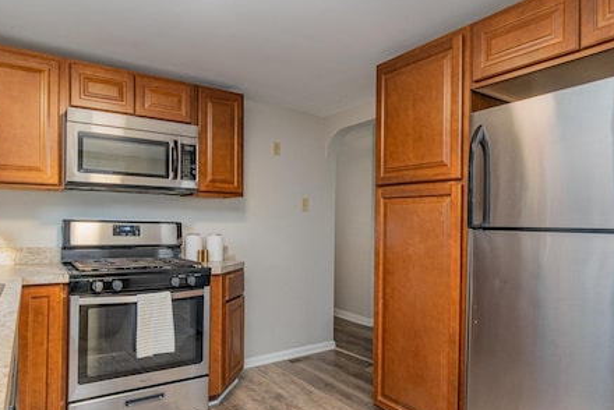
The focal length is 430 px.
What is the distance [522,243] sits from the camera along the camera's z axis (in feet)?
5.54

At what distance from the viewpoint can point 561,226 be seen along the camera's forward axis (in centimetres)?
156

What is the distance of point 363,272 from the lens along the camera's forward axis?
5178 mm

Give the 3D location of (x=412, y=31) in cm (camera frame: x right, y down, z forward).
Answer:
(56, -92, 230)

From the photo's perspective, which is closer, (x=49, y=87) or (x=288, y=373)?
(x=49, y=87)

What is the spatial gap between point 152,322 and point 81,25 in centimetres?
163

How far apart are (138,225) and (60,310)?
90 cm

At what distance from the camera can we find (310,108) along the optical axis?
3.81 meters

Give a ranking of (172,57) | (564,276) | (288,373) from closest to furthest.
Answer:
1. (564,276)
2. (172,57)
3. (288,373)

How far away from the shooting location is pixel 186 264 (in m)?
2.77

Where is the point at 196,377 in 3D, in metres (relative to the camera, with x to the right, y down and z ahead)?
(-0.67, 1.05, 2.63)

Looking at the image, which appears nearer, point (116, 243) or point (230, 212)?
point (116, 243)

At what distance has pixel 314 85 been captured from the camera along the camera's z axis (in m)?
3.21

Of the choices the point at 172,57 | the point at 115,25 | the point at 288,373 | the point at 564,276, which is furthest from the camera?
the point at 288,373

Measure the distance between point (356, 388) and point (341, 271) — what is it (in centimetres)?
246

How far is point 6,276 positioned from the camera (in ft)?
7.06

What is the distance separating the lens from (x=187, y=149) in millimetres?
2874

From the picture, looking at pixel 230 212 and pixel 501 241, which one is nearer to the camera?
pixel 501 241

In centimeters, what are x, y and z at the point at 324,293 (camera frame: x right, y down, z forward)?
(17, 84, 406)

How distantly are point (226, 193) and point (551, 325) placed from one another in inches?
87.1

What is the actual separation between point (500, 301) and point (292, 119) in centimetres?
258

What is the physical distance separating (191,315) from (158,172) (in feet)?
3.05

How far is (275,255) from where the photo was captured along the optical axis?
377 centimetres
